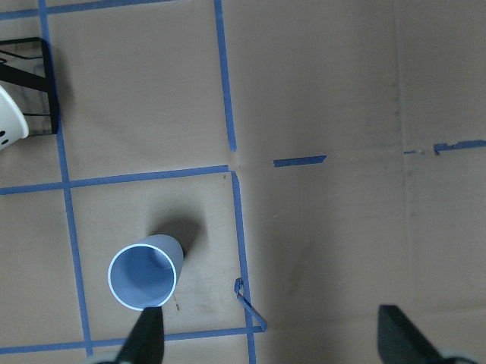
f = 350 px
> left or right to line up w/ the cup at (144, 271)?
left
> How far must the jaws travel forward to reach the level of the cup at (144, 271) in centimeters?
around 31.4 centimeters
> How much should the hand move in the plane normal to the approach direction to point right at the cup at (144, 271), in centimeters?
left: 15.1 centimeters, then down: 9.7 centimeters
